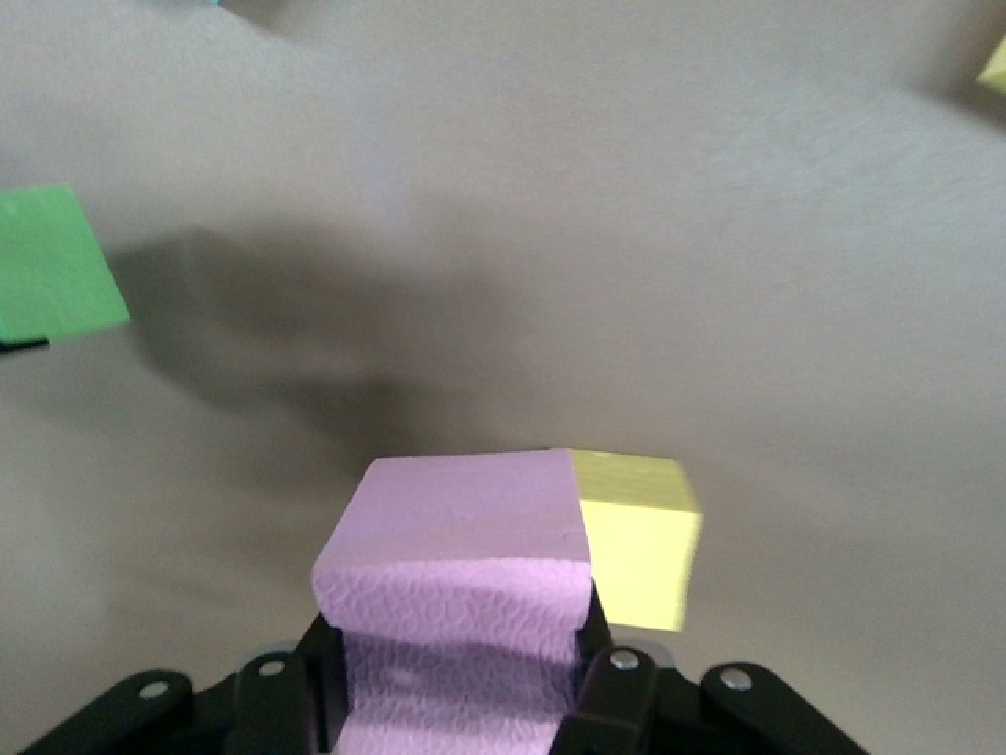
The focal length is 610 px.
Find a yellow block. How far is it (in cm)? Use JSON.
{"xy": [638, 543], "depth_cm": 26.1}
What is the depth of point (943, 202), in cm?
26.6
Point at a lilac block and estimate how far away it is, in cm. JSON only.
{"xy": [455, 600], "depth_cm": 12.5}
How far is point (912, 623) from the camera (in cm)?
32.3
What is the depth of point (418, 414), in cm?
32.0
